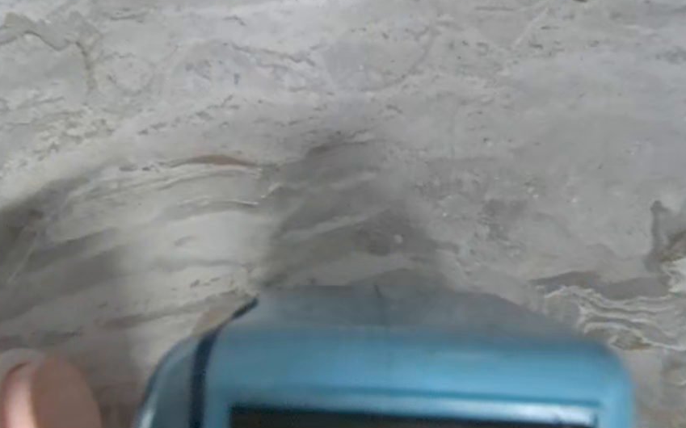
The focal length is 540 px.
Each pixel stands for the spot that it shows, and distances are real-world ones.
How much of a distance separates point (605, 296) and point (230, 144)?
0.116m

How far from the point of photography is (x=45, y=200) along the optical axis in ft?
0.552

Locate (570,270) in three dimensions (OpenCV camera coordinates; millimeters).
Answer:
(64, 15, 148)

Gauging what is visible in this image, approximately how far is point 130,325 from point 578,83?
14.7 cm

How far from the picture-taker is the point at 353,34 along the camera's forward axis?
17.5 cm

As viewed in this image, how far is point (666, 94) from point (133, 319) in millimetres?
167

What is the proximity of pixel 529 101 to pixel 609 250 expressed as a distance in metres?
0.047

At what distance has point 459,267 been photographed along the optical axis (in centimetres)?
15.2

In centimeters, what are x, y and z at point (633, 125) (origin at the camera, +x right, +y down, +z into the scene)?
(8.6, -2.4, 15.8)

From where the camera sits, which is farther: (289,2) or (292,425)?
(289,2)

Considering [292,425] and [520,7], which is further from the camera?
[520,7]

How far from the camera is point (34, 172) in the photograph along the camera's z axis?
0.171 metres

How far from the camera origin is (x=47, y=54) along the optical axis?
7.20 inches

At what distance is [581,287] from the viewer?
5.78 inches

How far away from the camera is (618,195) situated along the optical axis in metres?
0.153

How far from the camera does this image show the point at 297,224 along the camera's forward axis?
159mm

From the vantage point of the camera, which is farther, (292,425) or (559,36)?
(559,36)
